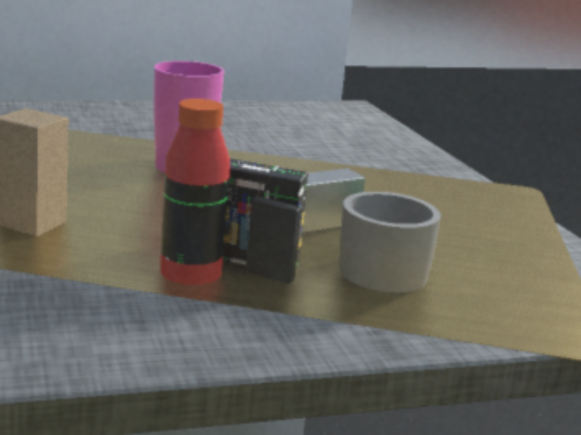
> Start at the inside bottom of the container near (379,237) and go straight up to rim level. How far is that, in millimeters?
42 millimeters
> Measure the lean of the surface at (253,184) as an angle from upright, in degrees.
0 deg
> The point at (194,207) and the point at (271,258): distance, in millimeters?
72 millimeters
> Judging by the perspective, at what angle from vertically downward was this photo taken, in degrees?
69 deg
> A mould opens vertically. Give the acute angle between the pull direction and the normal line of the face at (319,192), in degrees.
89 deg
